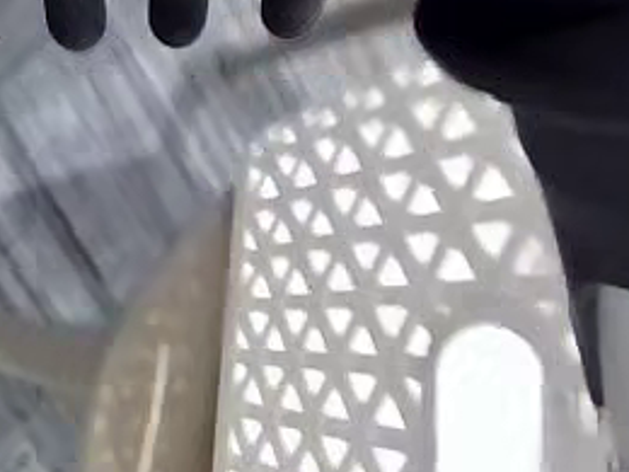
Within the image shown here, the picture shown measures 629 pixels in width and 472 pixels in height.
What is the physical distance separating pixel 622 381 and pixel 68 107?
62.4 centimetres

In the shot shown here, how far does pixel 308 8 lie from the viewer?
152 millimetres

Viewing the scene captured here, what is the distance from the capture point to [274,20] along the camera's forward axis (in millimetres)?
157

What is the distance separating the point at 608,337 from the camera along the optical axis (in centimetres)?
8.0

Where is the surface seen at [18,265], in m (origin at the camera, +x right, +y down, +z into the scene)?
(-0.258, 0.026, 0.611)

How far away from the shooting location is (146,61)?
0.680 m

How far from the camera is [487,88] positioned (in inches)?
2.61

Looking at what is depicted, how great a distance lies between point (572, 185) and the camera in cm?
6.8

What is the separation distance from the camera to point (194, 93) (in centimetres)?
71.1

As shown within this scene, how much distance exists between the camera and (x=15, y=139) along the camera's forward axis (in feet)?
1.995

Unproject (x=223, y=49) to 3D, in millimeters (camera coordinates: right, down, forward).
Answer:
(-94, -193, 732)

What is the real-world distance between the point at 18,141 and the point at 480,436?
1.786 feet

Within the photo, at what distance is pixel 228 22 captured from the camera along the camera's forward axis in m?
0.735

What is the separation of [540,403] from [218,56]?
61.6 cm

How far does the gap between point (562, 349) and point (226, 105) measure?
61.0cm

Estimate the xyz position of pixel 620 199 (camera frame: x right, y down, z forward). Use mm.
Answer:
(25, -3, 65)
